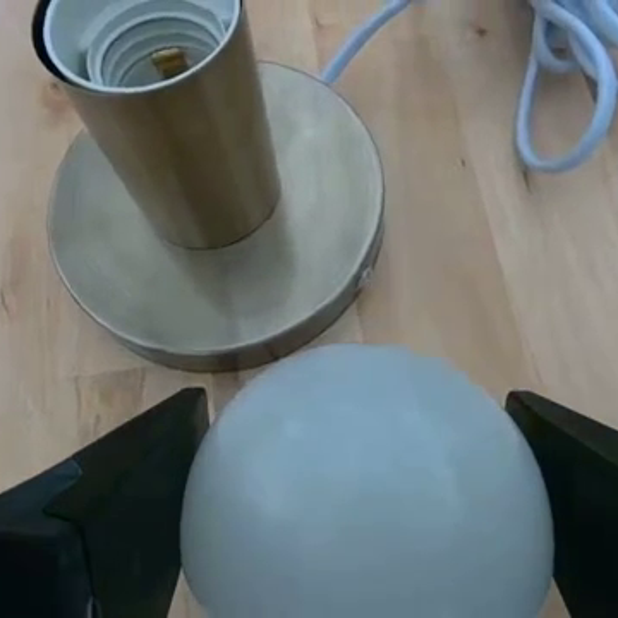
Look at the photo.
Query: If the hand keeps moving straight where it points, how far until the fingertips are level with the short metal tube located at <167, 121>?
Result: 0.8 inches
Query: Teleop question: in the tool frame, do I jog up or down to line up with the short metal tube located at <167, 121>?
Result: up
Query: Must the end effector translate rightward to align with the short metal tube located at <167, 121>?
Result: no
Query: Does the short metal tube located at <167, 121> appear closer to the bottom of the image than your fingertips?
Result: no
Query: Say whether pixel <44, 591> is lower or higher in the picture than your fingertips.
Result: lower
